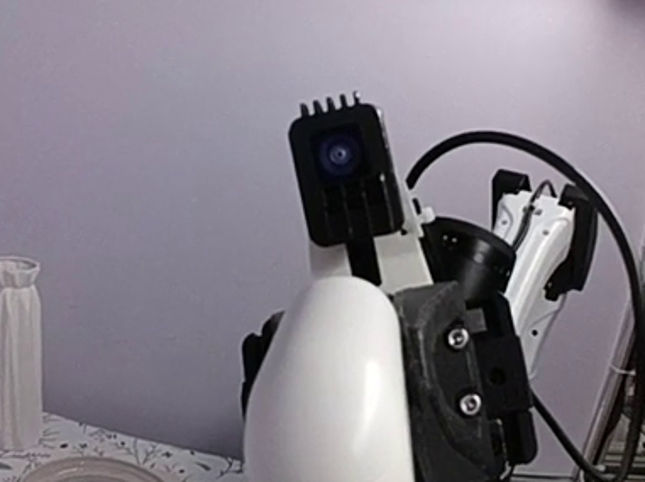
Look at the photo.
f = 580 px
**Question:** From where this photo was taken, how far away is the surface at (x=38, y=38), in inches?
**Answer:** 28.3 inches

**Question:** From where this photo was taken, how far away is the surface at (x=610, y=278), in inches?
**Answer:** 28.9 inches

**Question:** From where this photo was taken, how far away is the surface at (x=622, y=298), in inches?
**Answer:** 29.0 inches

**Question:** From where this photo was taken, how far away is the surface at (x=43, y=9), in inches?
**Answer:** 28.1 inches

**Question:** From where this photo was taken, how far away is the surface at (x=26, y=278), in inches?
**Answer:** 24.5 inches

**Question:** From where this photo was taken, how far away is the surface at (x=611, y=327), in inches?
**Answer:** 29.3 inches

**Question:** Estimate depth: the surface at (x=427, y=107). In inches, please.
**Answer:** 27.9 inches

